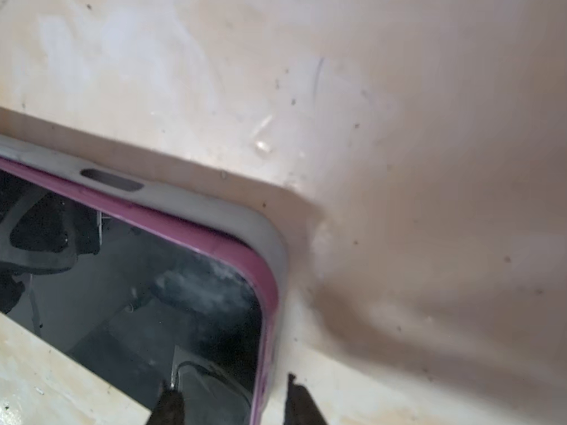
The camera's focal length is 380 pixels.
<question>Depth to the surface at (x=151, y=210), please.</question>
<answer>roughly 91 millimetres</answer>
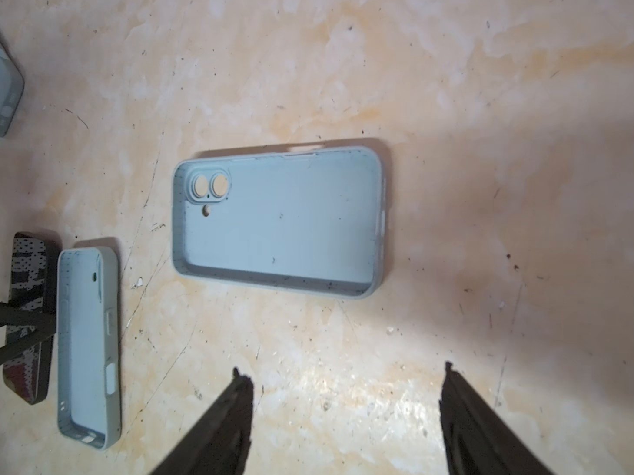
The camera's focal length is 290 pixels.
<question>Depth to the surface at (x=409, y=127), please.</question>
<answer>roughly 144 millimetres</answer>
